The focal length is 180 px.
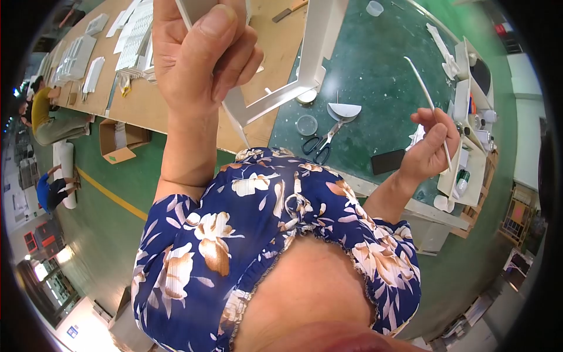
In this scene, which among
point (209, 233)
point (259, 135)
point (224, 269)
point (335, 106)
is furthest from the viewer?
point (259, 135)

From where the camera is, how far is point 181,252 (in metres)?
0.15

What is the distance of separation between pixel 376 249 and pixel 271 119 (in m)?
0.49

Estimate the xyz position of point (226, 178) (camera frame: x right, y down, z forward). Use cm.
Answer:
(-6.7, 0.3, 22.7)

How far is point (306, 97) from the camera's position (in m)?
0.52

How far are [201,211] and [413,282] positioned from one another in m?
0.29

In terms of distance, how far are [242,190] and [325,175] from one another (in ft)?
0.43

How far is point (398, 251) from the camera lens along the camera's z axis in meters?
0.20

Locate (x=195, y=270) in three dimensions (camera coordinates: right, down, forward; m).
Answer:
(-0.075, 0.086, 0.136)

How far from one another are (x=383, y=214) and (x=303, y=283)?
0.24 m

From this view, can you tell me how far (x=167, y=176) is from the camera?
228mm

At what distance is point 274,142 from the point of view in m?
0.59

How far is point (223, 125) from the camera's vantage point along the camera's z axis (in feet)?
1.91

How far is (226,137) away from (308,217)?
1.626ft

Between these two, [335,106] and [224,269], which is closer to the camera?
[224,269]

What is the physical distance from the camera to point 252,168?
10.06 inches

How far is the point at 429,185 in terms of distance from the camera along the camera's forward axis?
0.60 metres

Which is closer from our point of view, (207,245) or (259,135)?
(207,245)

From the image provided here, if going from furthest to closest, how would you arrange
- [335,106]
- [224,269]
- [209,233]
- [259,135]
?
1. [259,135]
2. [335,106]
3. [209,233]
4. [224,269]

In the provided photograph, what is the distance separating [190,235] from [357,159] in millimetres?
570

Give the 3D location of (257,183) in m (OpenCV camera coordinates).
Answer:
(-0.025, 0.009, 0.225)

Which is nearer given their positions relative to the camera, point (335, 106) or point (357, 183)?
point (335, 106)

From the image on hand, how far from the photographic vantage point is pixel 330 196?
0.23 metres
